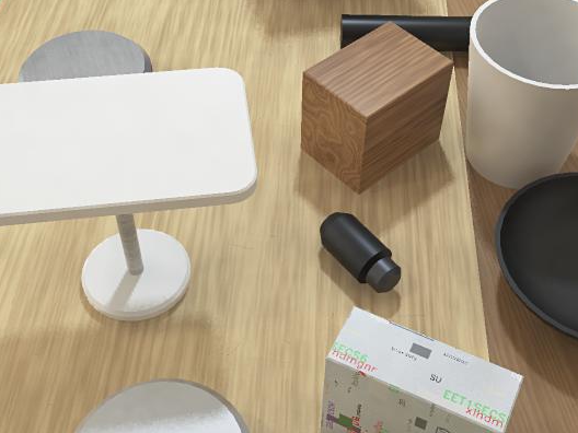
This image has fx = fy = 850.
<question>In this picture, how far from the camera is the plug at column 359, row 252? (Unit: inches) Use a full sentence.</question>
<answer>The plug at column 359, row 252 appears at a camera distance of 18.3 inches.</answer>
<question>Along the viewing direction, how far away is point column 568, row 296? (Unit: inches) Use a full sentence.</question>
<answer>The distance between the lens and point column 568, row 296 is 18.6 inches.</answer>
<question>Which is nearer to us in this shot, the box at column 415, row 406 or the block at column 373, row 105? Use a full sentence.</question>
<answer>The nearer to the camera, of the box at column 415, row 406 and the block at column 373, row 105, is the box.</answer>
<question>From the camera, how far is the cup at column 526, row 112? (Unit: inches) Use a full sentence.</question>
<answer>From where the picture was taken, the cup at column 526, row 112 is about 18.4 inches away.</answer>
